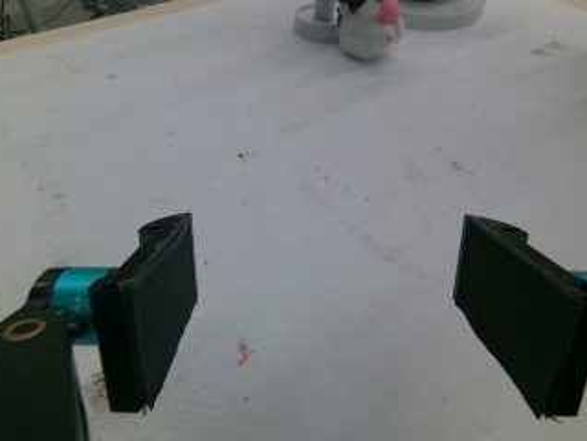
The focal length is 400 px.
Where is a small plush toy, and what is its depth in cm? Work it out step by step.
Location: (369, 22)
Opposite edges: (340, 29), (402, 29)
Span in pixels = 402 - 340 = 62 px
Real span ≈ 5.4 cm
Distance from the camera = focal length * real span / span in pixels = 400 * 5.4 / 62 = 34.8 cm
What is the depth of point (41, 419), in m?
0.048
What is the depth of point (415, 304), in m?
0.195
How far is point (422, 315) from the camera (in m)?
0.191
